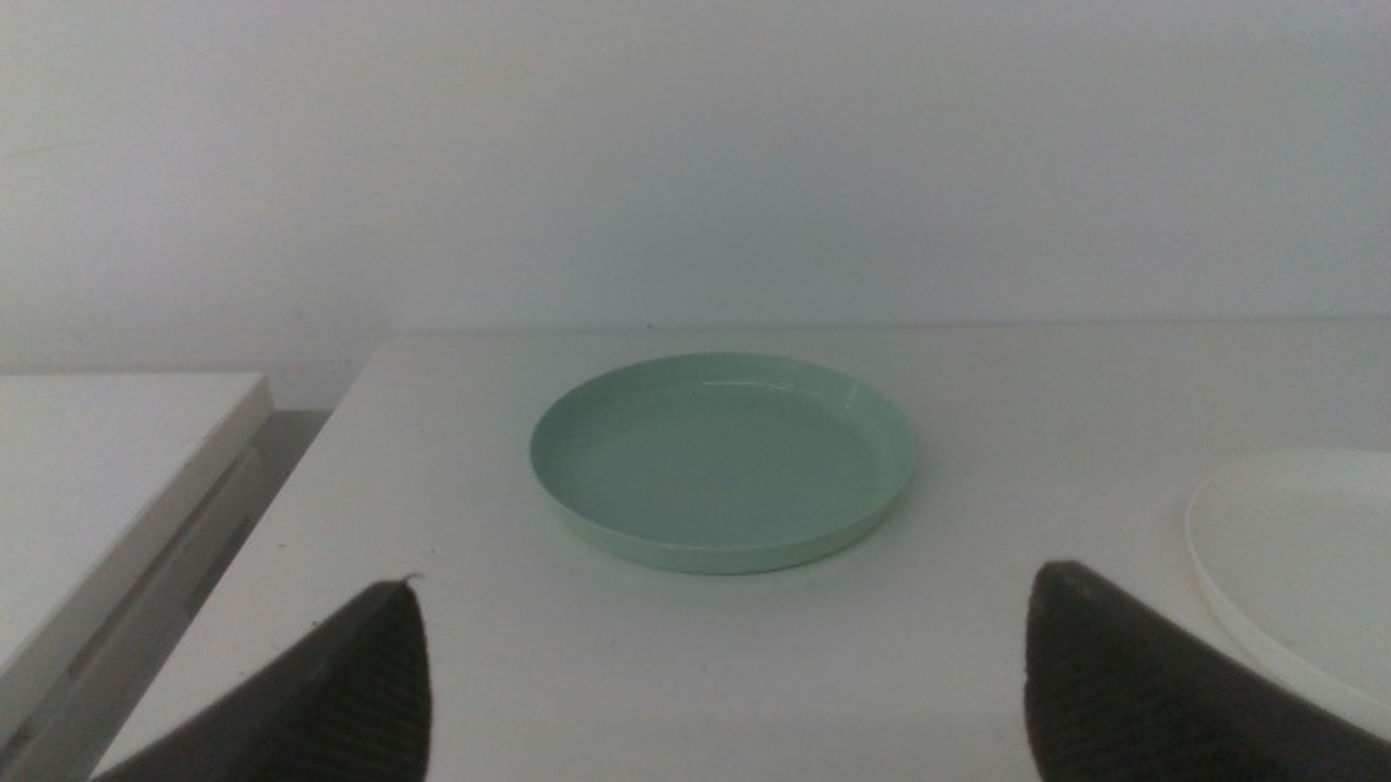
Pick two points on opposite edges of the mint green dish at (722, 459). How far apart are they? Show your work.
True size ≈ 17.9 cm
Edges: (533, 463), (913, 463)
Size in pixels = 913 - 533 = 380 px
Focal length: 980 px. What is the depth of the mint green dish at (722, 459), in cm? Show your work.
Distance from the camera = focal length × true size / size in pixels = 980 × 17.9 / 380 = 46.2 cm
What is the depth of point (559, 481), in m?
0.465
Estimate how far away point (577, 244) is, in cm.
61.0
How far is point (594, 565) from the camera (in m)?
0.415
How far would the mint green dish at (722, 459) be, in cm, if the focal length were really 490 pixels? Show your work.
Distance from the camera = focal length × true size / size in pixels = 490 × 17.9 / 380 = 23.1 cm
